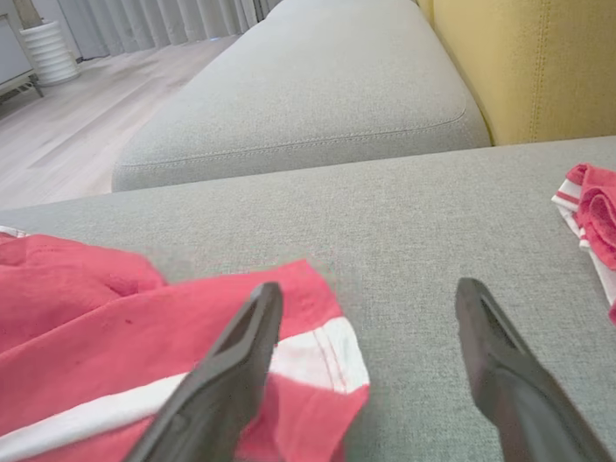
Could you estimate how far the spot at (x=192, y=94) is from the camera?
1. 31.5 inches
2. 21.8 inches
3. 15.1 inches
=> 1.
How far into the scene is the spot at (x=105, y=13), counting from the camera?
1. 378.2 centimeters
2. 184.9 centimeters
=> 1.
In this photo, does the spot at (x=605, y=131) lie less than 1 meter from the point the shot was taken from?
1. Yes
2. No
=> 1.
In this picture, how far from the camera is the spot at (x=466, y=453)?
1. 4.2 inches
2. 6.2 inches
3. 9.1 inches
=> 2.
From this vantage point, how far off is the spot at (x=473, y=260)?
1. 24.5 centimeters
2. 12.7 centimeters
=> 1.
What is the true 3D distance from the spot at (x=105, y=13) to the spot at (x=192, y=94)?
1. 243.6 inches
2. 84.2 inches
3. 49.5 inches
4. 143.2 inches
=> 4.
